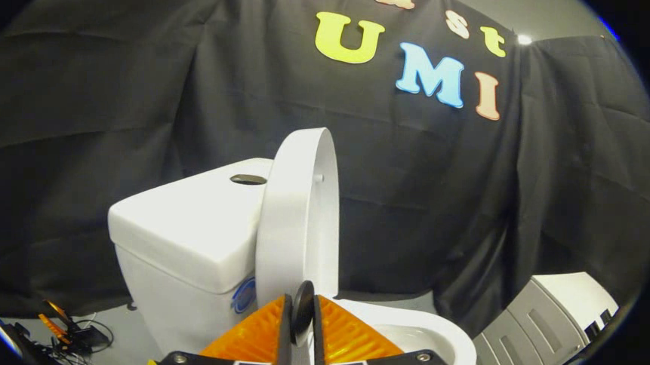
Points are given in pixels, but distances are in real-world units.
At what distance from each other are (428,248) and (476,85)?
0.991 metres

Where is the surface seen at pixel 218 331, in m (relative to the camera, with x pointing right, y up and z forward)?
(-0.086, -0.140, 0.154)

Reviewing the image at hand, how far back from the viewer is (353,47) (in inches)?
38.10

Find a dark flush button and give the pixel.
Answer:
[303,309]

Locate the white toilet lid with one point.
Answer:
(297, 216)

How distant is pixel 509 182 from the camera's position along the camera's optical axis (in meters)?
0.974

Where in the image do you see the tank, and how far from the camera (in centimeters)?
(189, 231), 15.5 centimeters

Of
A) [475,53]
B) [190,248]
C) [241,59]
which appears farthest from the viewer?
[475,53]

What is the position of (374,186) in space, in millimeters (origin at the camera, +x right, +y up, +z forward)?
(206, -18, 1024)

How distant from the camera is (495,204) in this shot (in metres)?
1.024

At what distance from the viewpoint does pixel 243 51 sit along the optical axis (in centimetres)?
89.4

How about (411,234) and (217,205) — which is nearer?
(217,205)

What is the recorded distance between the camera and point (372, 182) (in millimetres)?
1020

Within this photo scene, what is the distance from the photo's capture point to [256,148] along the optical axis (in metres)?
0.982

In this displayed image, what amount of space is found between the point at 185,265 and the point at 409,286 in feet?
4.214

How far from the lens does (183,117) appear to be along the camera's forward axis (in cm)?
88.7

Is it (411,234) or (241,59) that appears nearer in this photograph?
(241,59)

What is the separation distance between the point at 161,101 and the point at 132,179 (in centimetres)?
36.5

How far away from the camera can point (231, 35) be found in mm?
866

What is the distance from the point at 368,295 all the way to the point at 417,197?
63.7 centimetres
